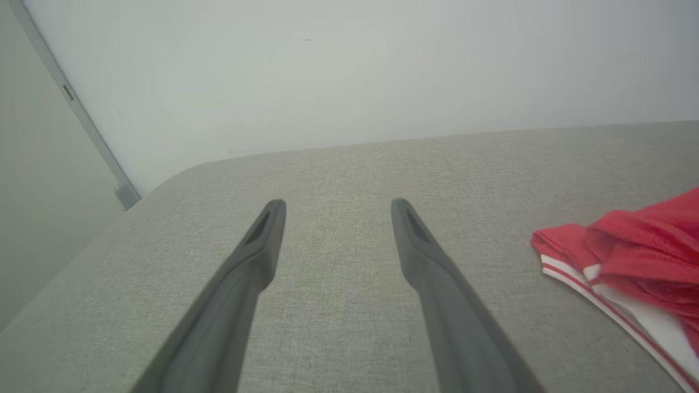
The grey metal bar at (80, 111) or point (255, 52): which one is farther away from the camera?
the grey metal bar at (80, 111)
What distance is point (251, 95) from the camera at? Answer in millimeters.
623 millimeters
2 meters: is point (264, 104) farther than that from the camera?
nope
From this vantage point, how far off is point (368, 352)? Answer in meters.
0.174 meters
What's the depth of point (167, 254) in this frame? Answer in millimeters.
280 millimeters
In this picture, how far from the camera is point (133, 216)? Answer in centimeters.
37.7 centimeters
